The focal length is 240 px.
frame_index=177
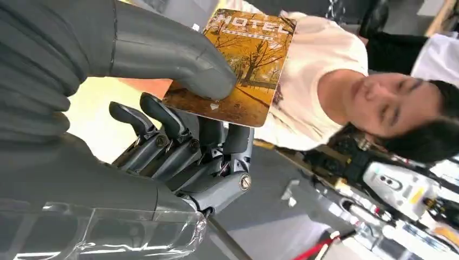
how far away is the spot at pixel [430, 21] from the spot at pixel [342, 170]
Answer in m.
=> 1.59 m
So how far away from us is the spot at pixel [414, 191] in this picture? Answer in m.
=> 1.49 m
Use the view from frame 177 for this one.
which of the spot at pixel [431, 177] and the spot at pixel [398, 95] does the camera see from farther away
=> The spot at pixel [431, 177]
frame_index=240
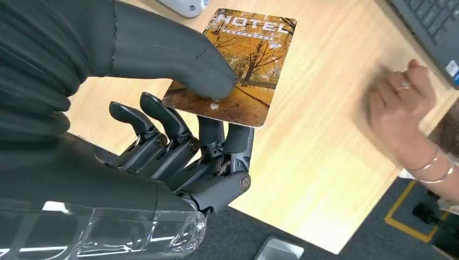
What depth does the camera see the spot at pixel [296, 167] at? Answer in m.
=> 0.37 m
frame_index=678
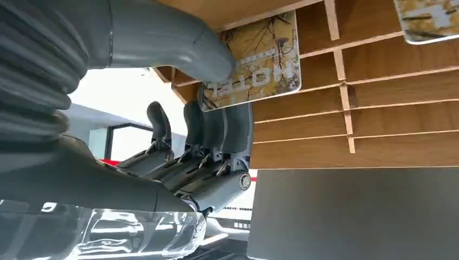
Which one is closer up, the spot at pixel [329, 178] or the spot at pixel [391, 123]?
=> The spot at pixel [391, 123]
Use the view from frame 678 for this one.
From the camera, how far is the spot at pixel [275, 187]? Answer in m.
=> 0.30 m
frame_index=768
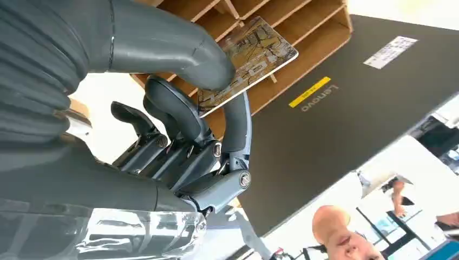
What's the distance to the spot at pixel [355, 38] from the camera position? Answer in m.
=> 0.38 m
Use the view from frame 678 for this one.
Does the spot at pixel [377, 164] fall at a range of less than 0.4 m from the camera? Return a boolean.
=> True
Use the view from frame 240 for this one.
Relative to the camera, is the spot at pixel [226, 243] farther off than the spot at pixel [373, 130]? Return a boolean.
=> True
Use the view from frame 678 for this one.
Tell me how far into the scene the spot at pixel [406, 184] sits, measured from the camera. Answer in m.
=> 0.24 m
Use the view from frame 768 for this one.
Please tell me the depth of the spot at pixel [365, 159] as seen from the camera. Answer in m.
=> 0.25 m
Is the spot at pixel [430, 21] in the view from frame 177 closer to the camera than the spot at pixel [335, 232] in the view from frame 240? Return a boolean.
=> False
